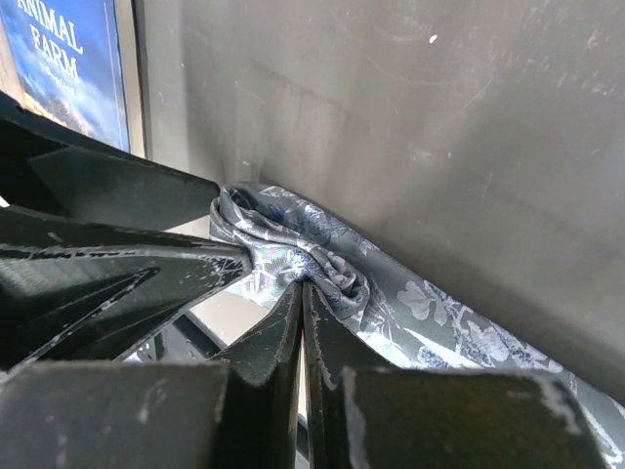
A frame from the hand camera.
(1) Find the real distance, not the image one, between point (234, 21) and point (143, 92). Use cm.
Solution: About 8.2 cm.
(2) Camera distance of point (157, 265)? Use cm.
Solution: 12.7 cm from the camera.
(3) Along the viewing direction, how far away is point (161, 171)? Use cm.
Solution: It's roughly 16.0 cm from the lens.
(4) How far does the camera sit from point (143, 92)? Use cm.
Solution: The camera is 19.3 cm from point (143, 92).
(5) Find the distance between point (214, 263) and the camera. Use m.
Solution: Estimated at 0.137 m.
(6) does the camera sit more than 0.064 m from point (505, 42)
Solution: yes
